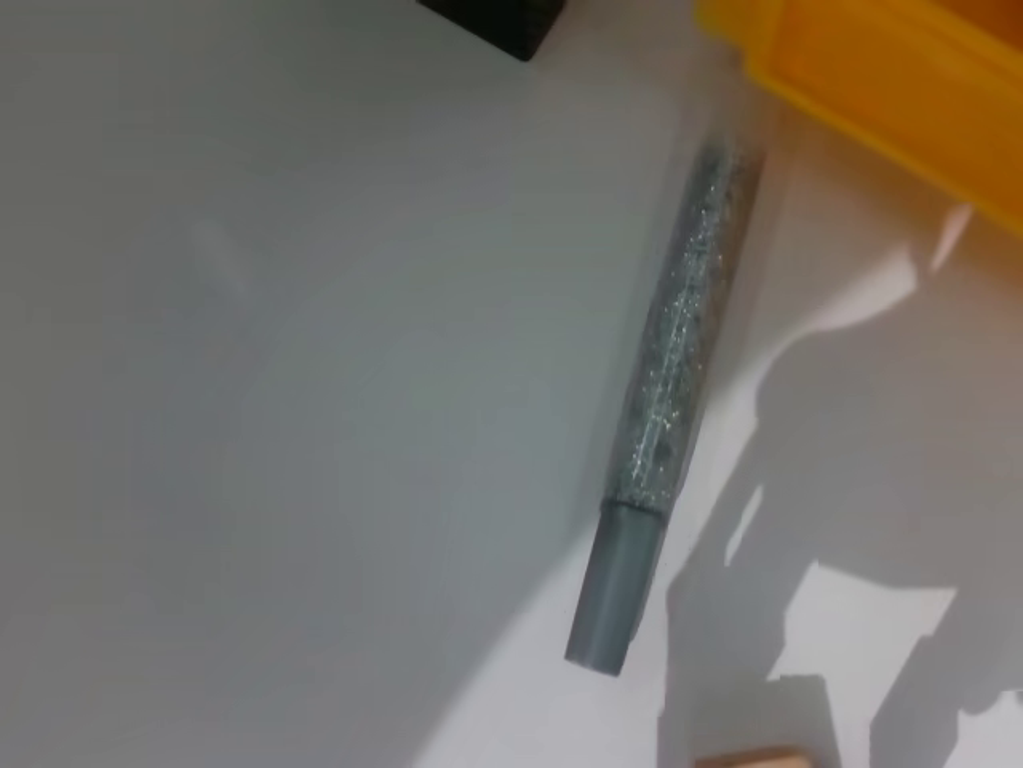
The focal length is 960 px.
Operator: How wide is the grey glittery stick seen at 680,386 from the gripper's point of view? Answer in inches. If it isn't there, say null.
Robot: 0.6 inches
